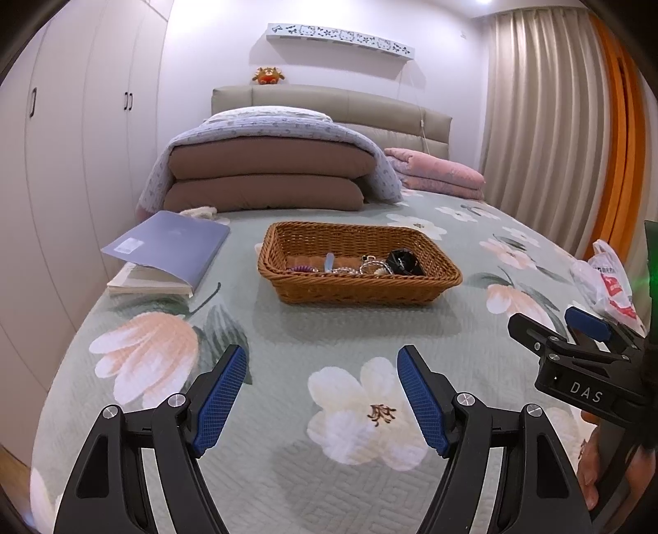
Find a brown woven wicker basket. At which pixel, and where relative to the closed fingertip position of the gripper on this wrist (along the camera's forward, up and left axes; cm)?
(357, 284), offset (17.4, 3.1, -4.1)

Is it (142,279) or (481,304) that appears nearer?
(142,279)

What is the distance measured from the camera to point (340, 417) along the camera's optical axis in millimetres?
212

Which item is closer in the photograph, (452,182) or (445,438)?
(445,438)

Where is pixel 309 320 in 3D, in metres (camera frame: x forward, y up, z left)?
(0.327, -0.051, 0.019)

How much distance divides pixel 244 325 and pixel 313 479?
20.2 centimetres

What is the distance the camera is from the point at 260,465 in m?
0.164

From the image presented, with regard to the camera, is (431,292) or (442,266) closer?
(431,292)

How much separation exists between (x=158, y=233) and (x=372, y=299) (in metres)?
0.406

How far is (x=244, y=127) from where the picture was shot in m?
0.591

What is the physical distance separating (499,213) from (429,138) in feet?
3.146

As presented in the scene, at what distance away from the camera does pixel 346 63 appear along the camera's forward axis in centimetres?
146.0

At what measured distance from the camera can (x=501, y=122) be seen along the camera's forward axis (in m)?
1.518

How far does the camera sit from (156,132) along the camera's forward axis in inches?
56.57

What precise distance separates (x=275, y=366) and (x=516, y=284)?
539 mm

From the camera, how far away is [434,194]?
129.7 centimetres

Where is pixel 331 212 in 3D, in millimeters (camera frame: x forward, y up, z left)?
(741, 203, -23)

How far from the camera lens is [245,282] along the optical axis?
0.389m
